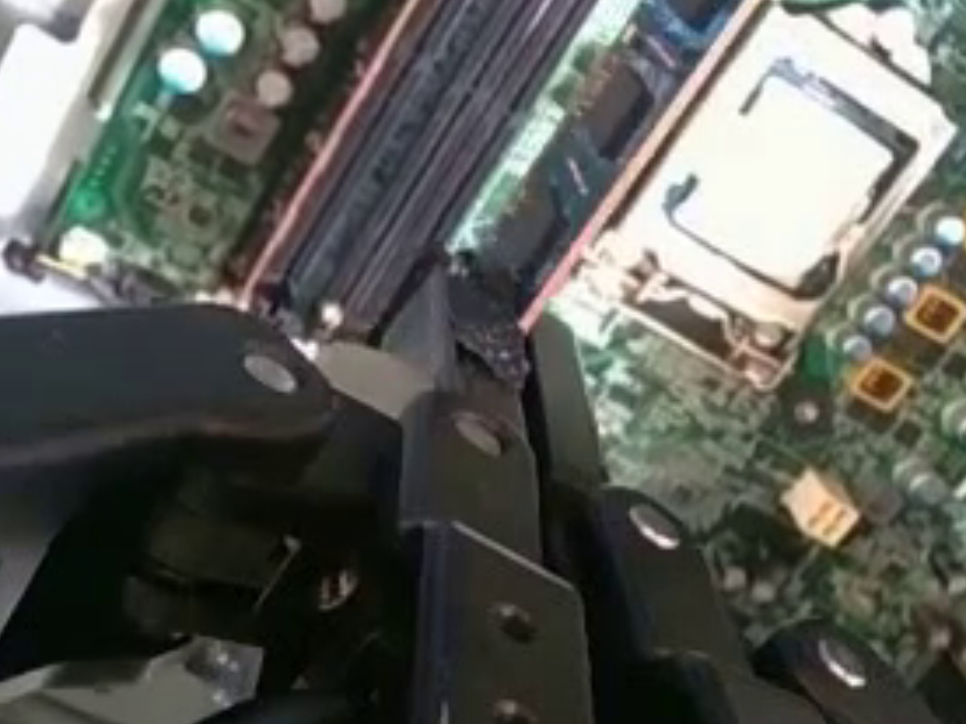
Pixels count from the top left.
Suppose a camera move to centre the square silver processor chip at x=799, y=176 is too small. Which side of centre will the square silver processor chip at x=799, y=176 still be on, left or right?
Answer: right
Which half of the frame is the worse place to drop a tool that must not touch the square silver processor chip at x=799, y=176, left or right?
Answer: right
